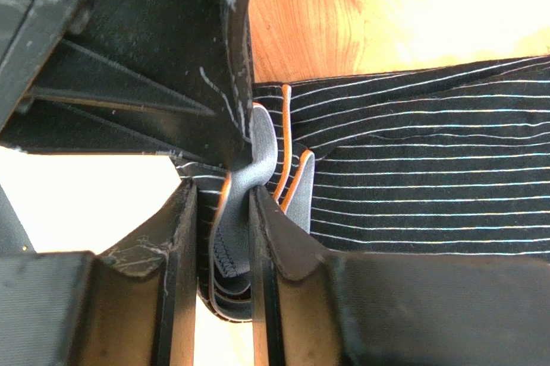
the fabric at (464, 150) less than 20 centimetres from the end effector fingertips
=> Yes.
